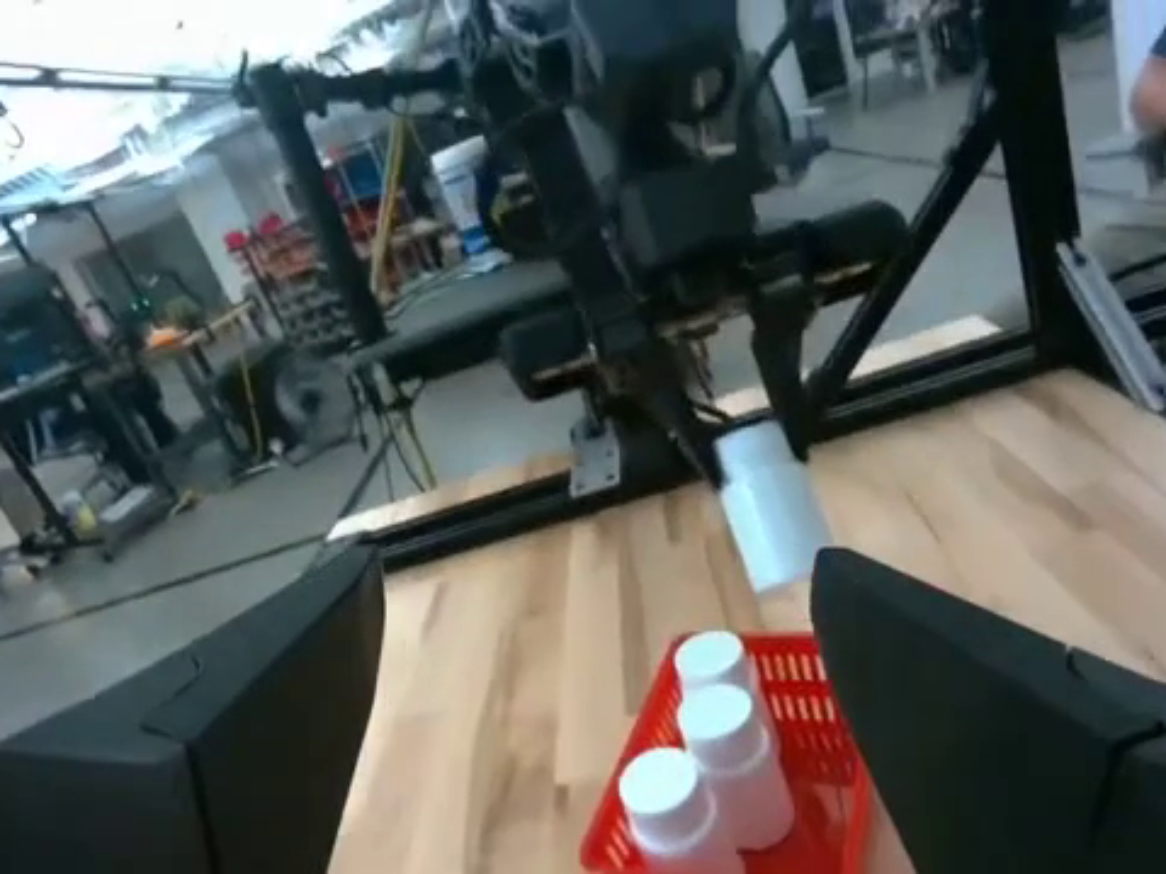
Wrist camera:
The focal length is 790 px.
**Question:** gripper aperture needed for the white cap near column 725, row 731? Roughly is fine.
**Answer:** 35mm

